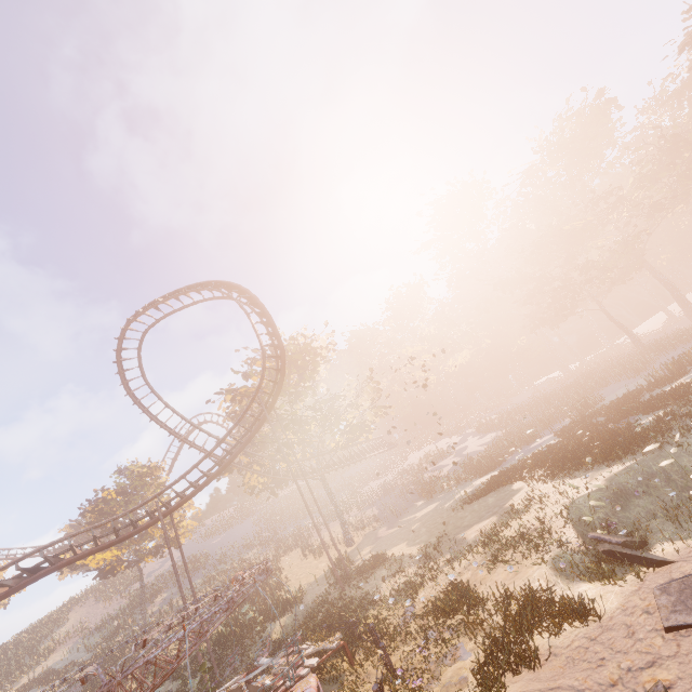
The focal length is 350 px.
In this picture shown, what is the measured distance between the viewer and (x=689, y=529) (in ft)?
28.4

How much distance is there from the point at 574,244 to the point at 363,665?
181ft

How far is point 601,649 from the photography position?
22.2ft

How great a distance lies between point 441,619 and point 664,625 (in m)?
6.35

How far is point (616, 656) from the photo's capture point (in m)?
6.43

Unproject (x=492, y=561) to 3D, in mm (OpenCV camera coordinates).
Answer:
(5161, 7598, 12188)

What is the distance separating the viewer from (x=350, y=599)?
1584 cm

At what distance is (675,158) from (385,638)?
6219cm

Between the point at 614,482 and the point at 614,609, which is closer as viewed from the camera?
the point at 614,609

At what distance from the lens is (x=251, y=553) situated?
43094mm

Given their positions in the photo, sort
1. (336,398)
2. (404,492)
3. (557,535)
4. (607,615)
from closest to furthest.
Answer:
(607,615) → (557,535) → (336,398) → (404,492)

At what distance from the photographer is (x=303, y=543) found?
34.3 meters

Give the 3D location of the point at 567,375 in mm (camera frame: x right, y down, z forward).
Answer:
(38304, 5151, 59938)

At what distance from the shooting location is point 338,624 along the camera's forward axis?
14.6 metres

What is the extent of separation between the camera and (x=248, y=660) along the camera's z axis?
18.0 metres

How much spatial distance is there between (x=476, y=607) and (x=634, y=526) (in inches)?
215

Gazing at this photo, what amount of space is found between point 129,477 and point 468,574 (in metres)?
36.5

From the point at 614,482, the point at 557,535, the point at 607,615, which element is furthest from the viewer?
the point at 614,482

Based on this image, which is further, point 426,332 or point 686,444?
point 426,332

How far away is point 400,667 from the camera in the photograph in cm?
882

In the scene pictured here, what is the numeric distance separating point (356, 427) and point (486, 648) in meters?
23.2

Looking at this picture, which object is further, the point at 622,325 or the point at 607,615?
the point at 622,325

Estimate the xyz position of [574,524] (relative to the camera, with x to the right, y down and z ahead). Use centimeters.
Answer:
(733, 573, 1109)
